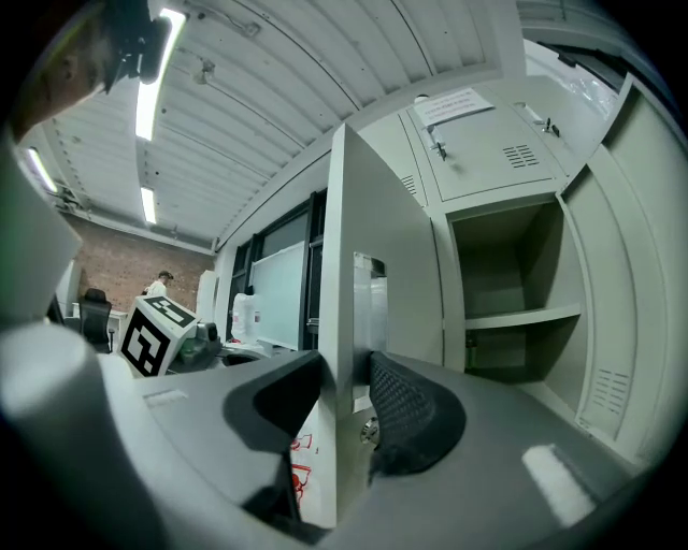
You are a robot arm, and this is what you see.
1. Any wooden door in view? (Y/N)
N
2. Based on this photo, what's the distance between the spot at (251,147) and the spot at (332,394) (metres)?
Roughly 2.35 metres in a straight line.
